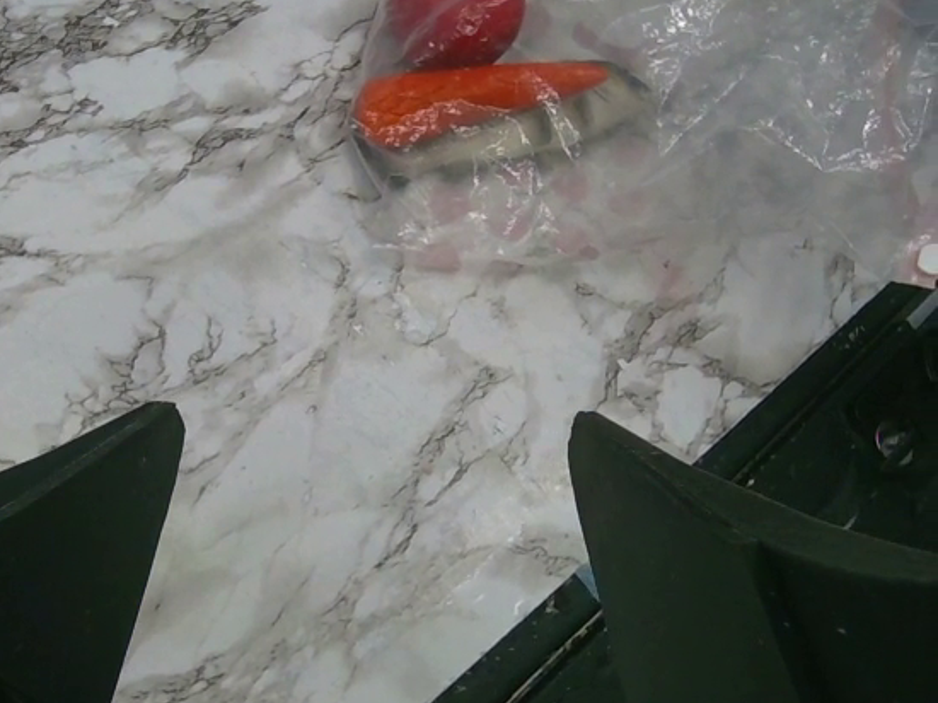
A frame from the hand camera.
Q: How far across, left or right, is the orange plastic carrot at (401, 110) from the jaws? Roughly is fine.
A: right by 1 centimetre
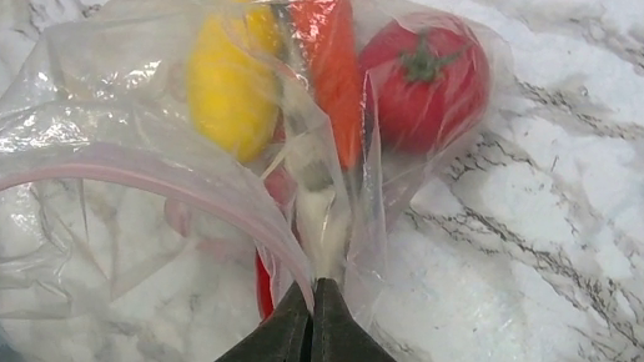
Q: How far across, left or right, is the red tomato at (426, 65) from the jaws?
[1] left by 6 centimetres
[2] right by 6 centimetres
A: 2
